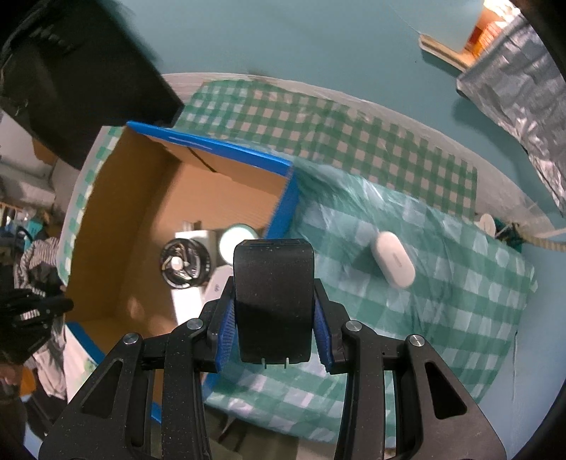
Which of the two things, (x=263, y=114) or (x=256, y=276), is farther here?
(x=263, y=114)

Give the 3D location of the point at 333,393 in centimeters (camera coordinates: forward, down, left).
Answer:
(22.9, 22.6, -8.2)

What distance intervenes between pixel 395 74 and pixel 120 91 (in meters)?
1.001

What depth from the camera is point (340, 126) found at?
2.026 feet

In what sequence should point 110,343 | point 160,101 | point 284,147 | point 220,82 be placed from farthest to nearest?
point 160,101, point 220,82, point 284,147, point 110,343

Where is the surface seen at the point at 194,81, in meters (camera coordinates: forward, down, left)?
(0.787, -0.673, 0.363)

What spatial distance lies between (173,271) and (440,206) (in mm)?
738

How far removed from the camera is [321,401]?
0.229 m

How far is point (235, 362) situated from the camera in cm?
25.5

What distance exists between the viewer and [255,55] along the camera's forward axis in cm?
55.3

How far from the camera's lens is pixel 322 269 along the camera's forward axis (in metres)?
0.260

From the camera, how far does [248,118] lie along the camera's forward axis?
706mm

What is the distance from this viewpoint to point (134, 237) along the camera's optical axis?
303mm

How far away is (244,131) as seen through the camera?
27.65 inches

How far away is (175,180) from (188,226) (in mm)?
85

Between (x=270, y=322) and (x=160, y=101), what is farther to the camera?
(x=160, y=101)

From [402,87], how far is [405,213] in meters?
0.475
